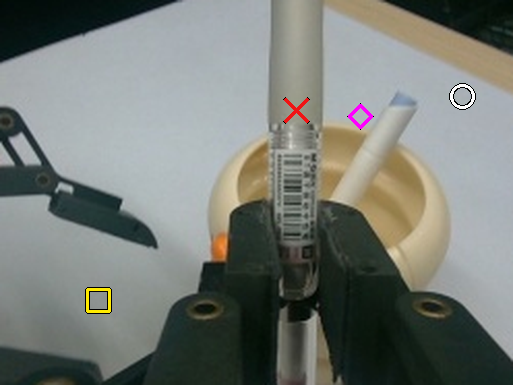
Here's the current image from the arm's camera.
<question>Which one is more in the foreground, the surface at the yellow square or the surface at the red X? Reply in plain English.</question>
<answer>Between the surface at the yellow square and the surface at the red X, the lens is nearest to the surface at the red X.</answer>
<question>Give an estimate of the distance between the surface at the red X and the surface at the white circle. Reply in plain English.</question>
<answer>The actual distance between the surface at the red X and the surface at the white circle is close to 35.7cm.</answer>
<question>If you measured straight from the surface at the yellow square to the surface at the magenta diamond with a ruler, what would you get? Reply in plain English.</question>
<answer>The real-world distance between the surface at the yellow square and the surface at the magenta diamond is approximately 25.2cm.</answer>
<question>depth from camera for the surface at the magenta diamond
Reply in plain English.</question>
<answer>In camera coordinates, the surface at the magenta diamond has a depth of 38.1cm.</answer>
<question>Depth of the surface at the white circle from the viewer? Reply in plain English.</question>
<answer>The range from the camera to the surface at the white circle is 39.8cm.</answer>
